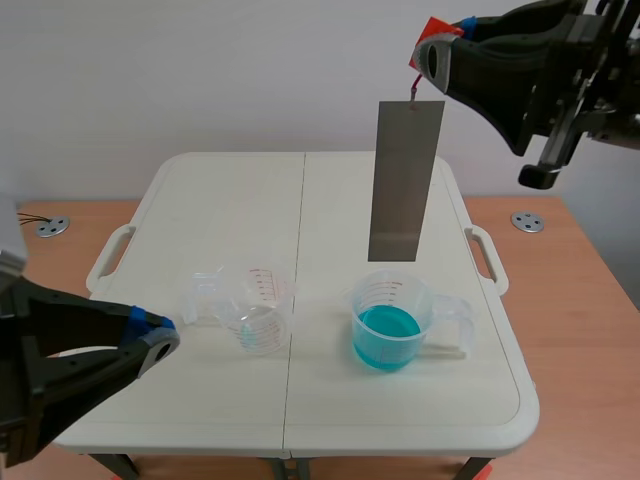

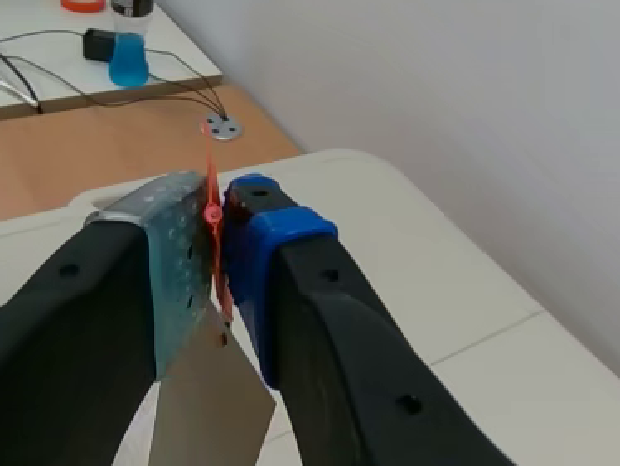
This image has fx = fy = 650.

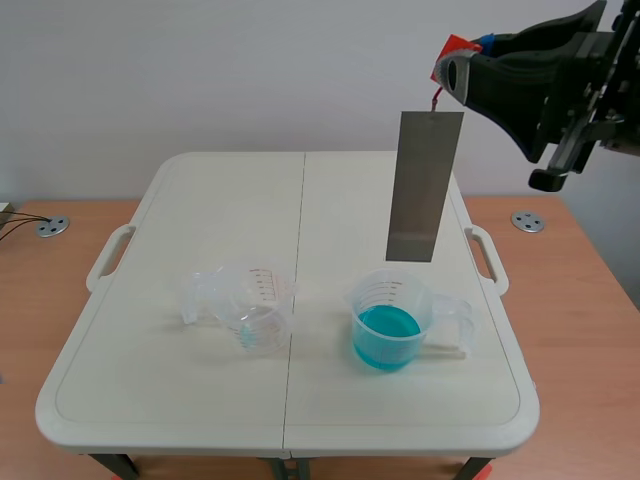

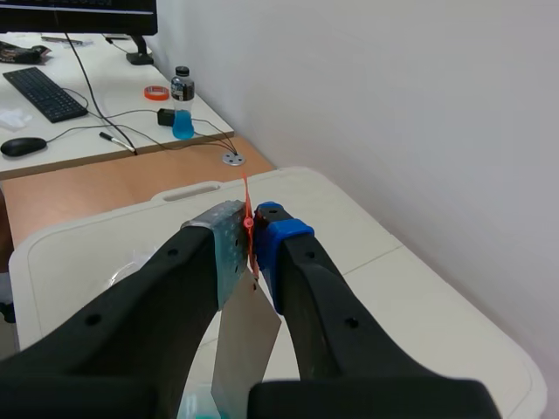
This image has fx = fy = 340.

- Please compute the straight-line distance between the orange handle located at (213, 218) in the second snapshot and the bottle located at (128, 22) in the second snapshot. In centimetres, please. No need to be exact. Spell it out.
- one hundred two centimetres
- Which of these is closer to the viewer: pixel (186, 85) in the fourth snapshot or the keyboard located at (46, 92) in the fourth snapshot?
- pixel (186, 85) in the fourth snapshot
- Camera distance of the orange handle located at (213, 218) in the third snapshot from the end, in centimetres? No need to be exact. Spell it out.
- thirteen centimetres
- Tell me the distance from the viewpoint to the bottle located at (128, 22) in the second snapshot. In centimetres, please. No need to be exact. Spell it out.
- one hundred four centimetres
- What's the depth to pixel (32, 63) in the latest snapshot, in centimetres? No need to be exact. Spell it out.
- one hundred thirty-three centimetres
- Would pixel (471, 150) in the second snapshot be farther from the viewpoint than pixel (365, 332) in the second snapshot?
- yes
